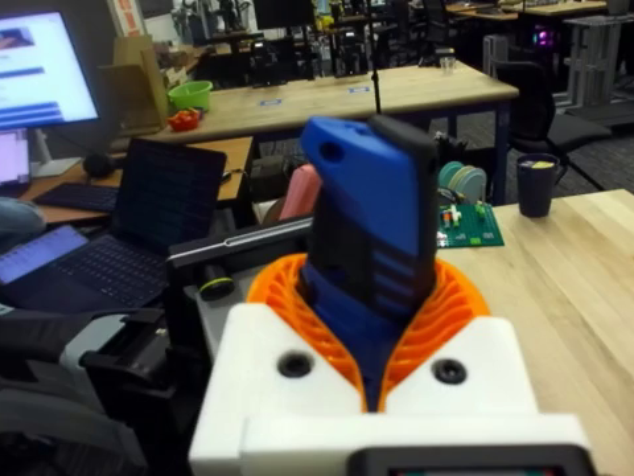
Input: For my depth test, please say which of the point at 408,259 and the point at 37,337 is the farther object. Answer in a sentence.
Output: Between the point at 408,259 and the point at 37,337, the more distant from the lens is the point at 37,337.
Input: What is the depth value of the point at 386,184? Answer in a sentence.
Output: Relative to the camera, the point at 386,184 sits at a depth of 113mm.
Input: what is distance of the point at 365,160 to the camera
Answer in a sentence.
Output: The z-distance from the camera to the point at 365,160 is 113mm.
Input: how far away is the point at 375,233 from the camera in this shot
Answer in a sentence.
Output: In this image, the depth of the point at 375,233 is roughly 119mm.
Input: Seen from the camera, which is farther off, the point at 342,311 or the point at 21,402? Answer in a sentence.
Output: Between the point at 21,402 and the point at 342,311, the one that lies farther from the camera is the point at 21,402.
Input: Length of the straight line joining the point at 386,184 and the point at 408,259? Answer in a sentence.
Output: The straight-line distance between the point at 386,184 and the point at 408,259 is 20mm.
